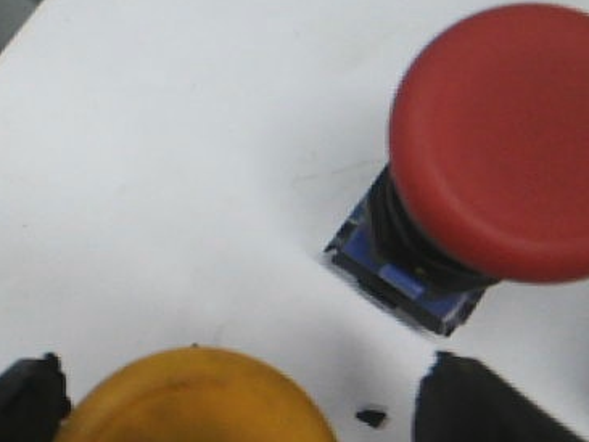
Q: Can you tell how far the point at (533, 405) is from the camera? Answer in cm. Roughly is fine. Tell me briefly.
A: Maybe 10 centimeters.
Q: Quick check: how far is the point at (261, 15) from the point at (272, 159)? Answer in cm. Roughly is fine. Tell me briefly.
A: Somewhere around 4 centimeters.
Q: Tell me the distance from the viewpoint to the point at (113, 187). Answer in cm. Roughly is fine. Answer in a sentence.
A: The depth is 18 centimeters.
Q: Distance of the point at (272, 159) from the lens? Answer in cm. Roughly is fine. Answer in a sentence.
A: It's roughly 18 centimeters from the lens.
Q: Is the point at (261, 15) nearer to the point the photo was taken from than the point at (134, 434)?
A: No
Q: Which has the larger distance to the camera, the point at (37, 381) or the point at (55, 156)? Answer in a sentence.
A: It's the point at (55, 156).
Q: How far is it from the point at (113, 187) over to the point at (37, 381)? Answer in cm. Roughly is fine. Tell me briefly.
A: Just about 8 centimeters.
